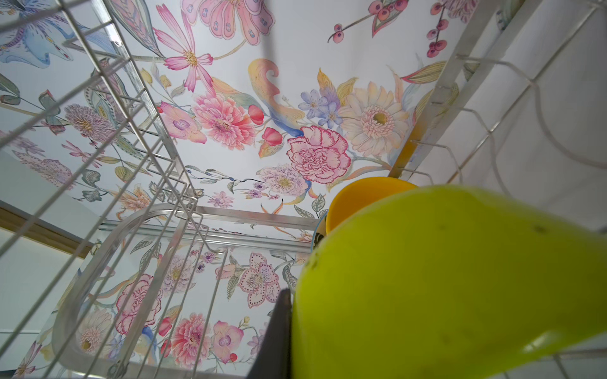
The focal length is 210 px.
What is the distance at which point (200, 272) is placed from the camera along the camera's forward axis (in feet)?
2.462

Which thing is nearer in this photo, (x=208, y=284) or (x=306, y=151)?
(x=306, y=151)

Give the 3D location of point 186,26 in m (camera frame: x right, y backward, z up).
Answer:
(-0.140, -0.272, 0.185)

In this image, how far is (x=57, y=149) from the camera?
50.9 centimetres

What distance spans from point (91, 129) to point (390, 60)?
1.890ft

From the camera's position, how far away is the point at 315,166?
1.500ft

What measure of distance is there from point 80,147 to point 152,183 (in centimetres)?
16.2

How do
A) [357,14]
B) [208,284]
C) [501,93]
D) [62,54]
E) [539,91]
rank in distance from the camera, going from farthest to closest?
[208,284] > [62,54] > [357,14] > [501,93] > [539,91]

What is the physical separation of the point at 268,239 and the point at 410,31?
69.9 centimetres

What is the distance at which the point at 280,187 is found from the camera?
0.534 metres

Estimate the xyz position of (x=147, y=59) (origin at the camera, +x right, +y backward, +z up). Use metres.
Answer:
(-0.218, -0.311, 0.166)

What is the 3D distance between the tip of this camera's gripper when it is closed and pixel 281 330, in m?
0.027

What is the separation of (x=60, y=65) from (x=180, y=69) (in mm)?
198

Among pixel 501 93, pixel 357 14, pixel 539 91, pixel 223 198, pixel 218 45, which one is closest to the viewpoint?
pixel 539 91

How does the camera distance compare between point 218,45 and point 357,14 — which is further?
point 218,45

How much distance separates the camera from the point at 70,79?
1.156ft

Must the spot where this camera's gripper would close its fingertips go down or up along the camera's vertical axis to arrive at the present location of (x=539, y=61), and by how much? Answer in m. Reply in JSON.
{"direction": "up", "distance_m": 0.140}

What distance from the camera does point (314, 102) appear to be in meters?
0.337

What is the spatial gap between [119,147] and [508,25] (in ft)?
2.209

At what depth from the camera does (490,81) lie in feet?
0.705

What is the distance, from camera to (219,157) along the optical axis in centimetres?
47.0

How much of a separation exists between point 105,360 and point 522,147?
0.407 meters

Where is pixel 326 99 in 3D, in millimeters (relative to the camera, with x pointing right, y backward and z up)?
(48, -329, 118)

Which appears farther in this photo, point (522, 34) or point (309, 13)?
point (309, 13)

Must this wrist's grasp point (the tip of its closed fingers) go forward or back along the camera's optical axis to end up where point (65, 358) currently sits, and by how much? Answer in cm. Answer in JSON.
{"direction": "forward", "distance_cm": 9.9}

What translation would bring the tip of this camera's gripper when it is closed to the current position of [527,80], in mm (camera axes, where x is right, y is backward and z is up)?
(193, -81, 128)

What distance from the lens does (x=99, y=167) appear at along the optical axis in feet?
1.810
